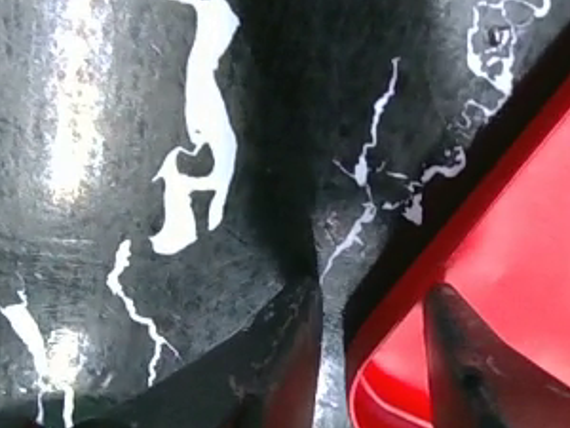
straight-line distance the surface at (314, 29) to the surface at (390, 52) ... 0.014 m
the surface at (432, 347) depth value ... 0.122 m
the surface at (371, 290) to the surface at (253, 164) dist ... 0.037 m
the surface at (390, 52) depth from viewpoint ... 0.126 m
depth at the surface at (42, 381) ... 0.165 m
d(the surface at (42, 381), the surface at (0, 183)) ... 0.048 m
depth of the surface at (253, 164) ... 0.137 m
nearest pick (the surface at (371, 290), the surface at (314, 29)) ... the surface at (314, 29)
